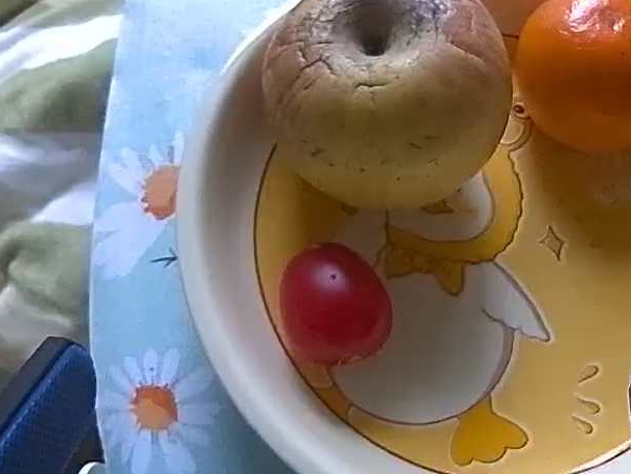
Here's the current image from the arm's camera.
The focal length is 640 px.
Prompt: Considering true physical size, which is larger: the red cherry tomato located at (335, 304) or the wrinkled apple?
Response: The wrinkled apple.

Prompt: To get to the red cherry tomato located at (335, 304), does the wrinkled apple need to travel up or down in the frame?
Response: Down.

Prompt: To get the wrinkled apple to the cream duck-print bowl located at (216, 276), which way does it have to go in the frame: down or up?
Response: Down.

Prompt: Would the cream duck-print bowl located at (216, 276) have to shift to the right or to the left to be centred horizontally in the shot?
Response: Right.

Prompt: The wrinkled apple is fixed in place; which horizontal direction should the cream duck-print bowl located at (216, 276) be shifted to reach it?
Response: Right.

